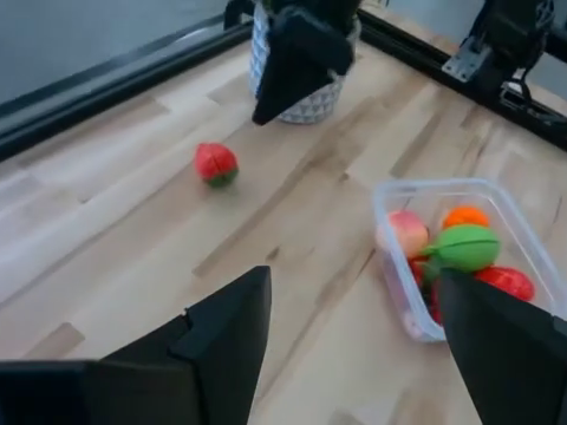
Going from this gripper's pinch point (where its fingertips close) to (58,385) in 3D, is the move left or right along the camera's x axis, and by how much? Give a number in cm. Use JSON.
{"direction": "left", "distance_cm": 4.2}

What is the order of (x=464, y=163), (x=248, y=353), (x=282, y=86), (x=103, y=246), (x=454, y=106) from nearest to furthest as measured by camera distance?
(x=248, y=353) < (x=282, y=86) < (x=103, y=246) < (x=464, y=163) < (x=454, y=106)

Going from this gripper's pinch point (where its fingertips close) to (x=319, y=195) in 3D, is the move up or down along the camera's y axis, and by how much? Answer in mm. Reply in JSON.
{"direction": "up", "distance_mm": 41}

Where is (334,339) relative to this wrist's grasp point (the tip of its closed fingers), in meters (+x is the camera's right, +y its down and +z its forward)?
(0.028, 0.099, 0.247)

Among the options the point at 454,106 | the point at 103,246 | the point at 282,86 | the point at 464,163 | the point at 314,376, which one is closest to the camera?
the point at 282,86

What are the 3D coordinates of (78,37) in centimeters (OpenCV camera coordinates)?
(-95.0, -81.8, 187.9)

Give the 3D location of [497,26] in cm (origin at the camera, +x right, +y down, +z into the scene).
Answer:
(32.4, -28.2, 54.8)

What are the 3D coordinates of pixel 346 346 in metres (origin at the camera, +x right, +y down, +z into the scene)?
(0.059, 0.125, 0.352)

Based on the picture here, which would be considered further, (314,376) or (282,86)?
(314,376)

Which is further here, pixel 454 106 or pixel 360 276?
pixel 454 106

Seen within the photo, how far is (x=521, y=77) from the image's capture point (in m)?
0.594

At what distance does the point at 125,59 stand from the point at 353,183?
34.6 centimetres

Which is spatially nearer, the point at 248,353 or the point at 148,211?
the point at 248,353

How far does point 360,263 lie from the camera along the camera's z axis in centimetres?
40.9

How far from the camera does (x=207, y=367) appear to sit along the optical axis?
0.204ft

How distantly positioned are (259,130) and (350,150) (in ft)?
0.407

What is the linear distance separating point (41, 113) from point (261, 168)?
245 mm

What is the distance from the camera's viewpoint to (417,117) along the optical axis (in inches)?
23.25

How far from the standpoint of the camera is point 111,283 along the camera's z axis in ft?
1.165

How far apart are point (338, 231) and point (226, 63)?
1.072 ft

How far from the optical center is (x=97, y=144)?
17.65 inches

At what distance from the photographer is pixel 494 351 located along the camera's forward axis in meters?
0.074

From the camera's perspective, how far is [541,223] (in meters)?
0.492

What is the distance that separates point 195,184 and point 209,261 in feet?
0.326

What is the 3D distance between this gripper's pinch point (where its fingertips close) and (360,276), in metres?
0.302

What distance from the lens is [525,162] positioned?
0.570 m

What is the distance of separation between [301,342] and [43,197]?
289mm
